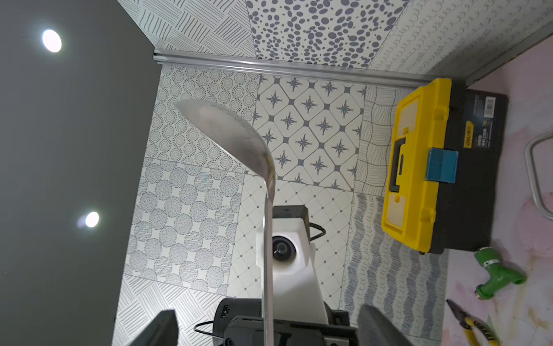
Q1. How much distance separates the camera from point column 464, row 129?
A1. I'd estimate 565mm.

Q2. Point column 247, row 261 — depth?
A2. 763mm or so.

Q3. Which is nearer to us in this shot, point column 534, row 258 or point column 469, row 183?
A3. Point column 534, row 258, by the look of it.

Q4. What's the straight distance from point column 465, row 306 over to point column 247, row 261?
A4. Roughly 560mm in a straight line.

